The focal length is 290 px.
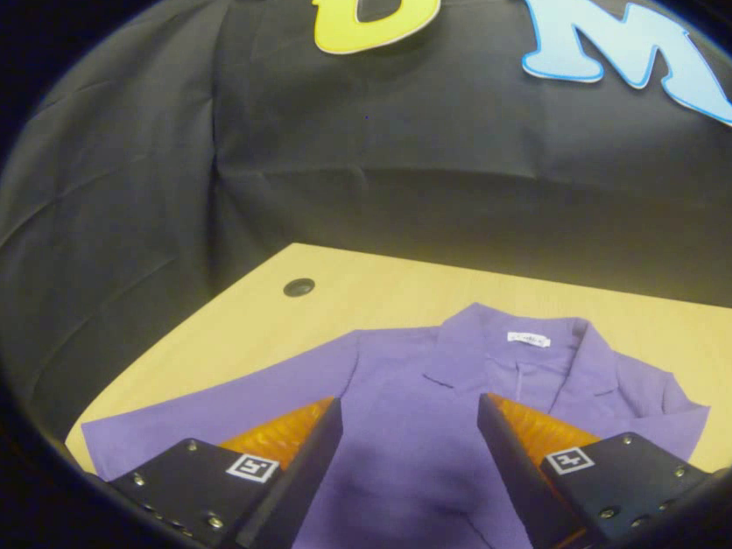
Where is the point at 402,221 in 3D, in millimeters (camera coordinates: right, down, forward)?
(60, -102, 463)

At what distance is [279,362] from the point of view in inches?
12.32

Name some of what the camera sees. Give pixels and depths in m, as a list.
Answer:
- table (386, 289): 0.423 m

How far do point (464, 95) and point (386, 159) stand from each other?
0.171m

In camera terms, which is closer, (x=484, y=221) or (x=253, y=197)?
(x=484, y=221)

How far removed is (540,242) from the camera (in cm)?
35.5

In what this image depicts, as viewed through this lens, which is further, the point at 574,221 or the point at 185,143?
the point at 185,143

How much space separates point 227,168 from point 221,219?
183 mm

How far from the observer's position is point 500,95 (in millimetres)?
275

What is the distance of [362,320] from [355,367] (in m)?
0.091

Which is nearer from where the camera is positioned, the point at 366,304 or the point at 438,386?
the point at 438,386

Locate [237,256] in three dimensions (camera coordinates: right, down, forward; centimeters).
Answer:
(-40.2, -6.3, 81.3)

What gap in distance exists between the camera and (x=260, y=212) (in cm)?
65.9

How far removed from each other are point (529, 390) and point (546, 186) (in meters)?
0.297

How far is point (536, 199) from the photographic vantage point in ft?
1.072

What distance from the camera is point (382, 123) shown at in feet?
1.287

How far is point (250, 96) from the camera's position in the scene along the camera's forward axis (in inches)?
19.72

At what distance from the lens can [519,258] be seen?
38.7 centimetres
